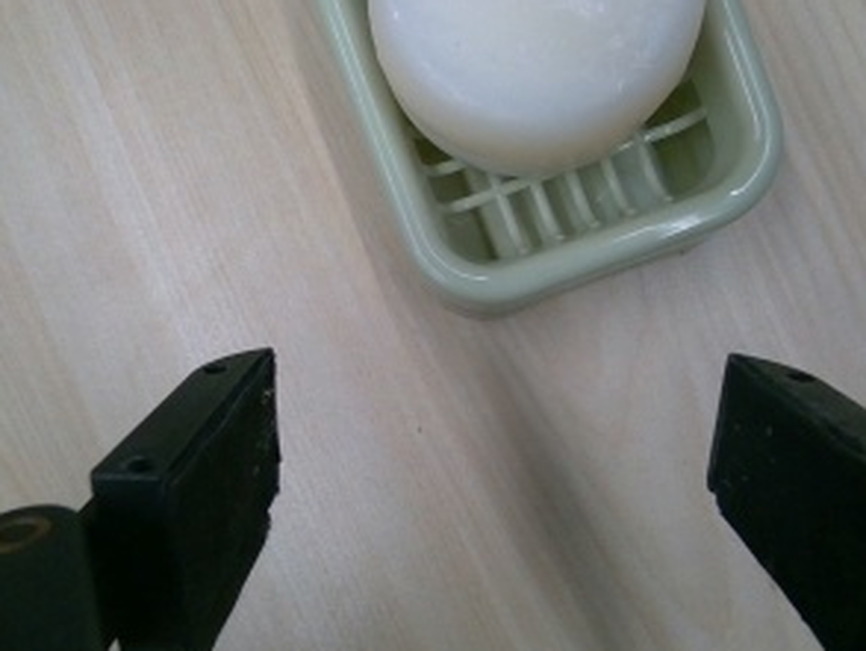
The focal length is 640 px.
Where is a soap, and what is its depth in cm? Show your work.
Pixel: (537, 63)
Edge pixels: (390, 82), (676, 82)
Apparent size = 676 - 390 = 286 px
Real size ≈ 5.5 cm
Distance from the camera = focal length * real size / apparent size = 640 * 5.5 / 286 = 12.3 cm
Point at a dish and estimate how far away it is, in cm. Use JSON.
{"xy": [572, 266], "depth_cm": 13.6}
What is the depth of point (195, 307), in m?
0.176
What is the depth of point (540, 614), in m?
0.169
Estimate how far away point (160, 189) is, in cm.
17.7
